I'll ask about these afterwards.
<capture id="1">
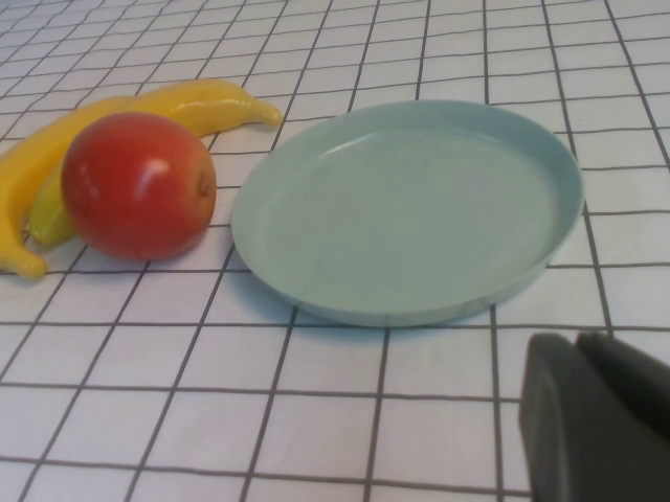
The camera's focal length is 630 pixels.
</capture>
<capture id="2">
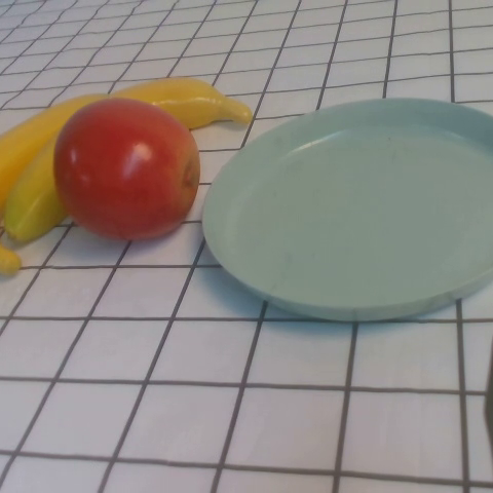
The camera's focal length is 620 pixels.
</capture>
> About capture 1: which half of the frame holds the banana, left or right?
Left
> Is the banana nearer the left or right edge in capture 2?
Left
